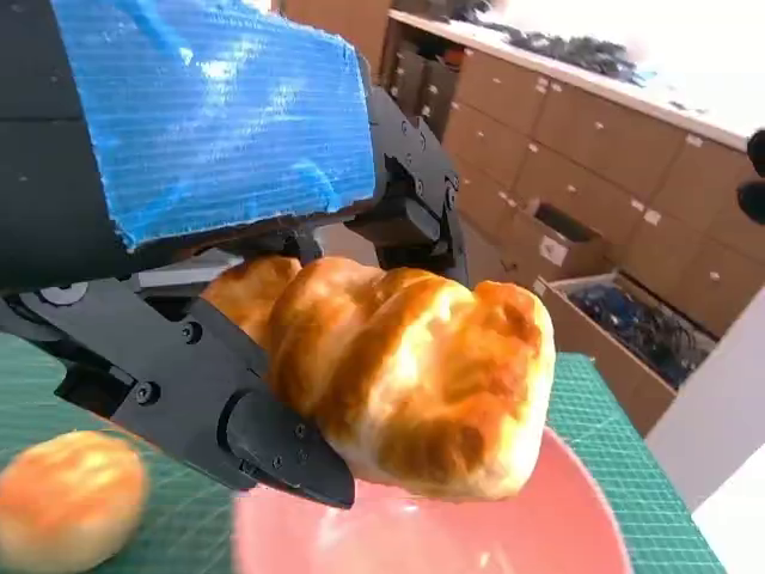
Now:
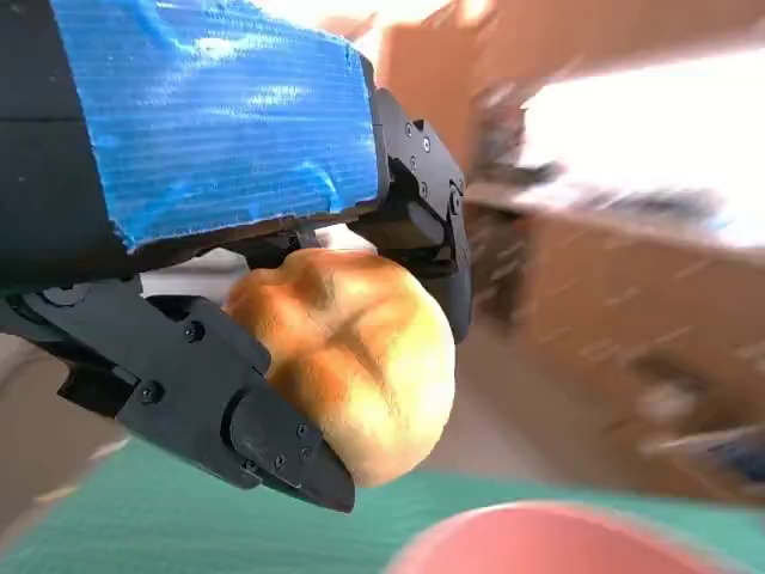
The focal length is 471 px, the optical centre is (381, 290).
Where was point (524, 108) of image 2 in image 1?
out of view
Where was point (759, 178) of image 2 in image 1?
[694, 27]
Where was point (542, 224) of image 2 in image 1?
[478, 57]
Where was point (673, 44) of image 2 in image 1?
out of view
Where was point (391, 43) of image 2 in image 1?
out of view
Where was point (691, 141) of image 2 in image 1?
out of view
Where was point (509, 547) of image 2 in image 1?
hidden
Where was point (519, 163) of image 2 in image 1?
out of view
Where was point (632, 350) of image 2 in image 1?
[543, 198]
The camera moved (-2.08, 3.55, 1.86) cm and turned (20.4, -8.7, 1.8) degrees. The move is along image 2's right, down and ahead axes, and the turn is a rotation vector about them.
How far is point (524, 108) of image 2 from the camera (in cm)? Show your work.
In image 1: out of view, so can't triangulate
Depth ~ 310.8 cm
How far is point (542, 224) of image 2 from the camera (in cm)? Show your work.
In image 1: (478, 57)
Lens distortion: small
With the camera's turn undone = (478, 57) rotated by (-20.4, 8.7, -1.8) degrees = (537, 233)
Shift in y = 233 - 224 = 9 px, too small to triangulate
Depth ~ 261.6 cm
